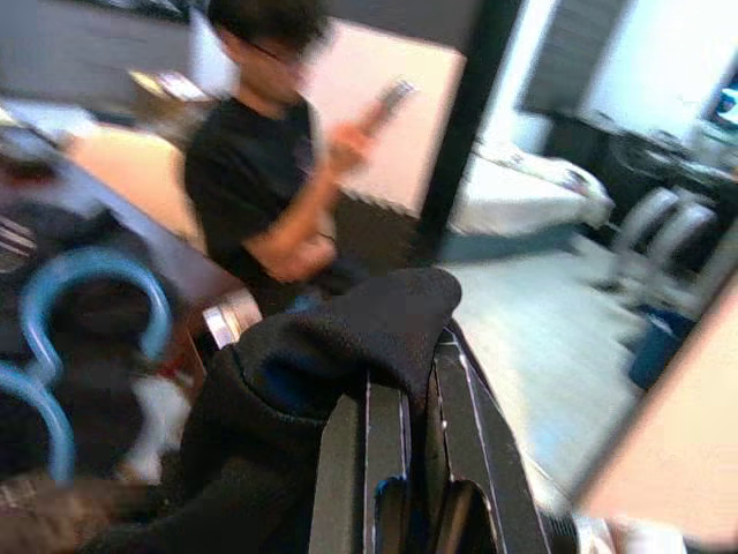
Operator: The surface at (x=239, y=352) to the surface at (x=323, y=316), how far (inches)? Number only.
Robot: 1.2
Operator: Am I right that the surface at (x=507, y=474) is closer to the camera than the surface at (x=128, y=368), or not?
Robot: Yes.
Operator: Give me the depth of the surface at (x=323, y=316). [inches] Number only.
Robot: 3.8
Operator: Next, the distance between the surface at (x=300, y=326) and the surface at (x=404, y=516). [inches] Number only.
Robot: 1.7
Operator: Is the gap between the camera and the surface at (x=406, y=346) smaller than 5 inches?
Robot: Yes.
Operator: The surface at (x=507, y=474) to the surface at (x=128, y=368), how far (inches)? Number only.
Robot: 16.5
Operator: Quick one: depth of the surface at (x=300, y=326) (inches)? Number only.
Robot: 3.8
